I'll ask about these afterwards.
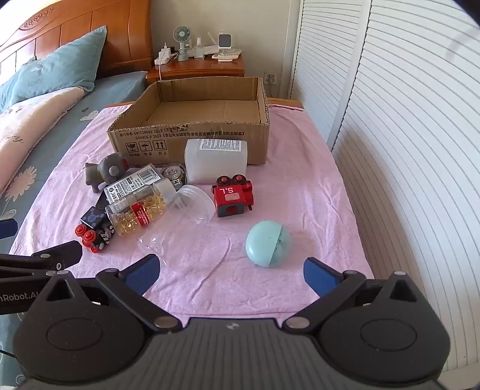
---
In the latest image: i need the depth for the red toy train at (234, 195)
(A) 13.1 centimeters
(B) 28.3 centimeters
B
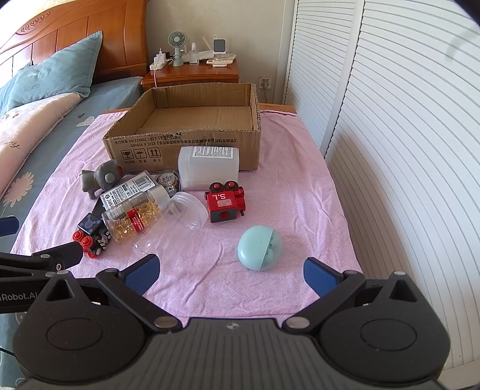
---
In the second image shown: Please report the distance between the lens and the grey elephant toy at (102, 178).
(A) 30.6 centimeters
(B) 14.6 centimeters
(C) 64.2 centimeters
A
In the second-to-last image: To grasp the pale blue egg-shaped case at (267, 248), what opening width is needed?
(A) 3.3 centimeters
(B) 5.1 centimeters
B
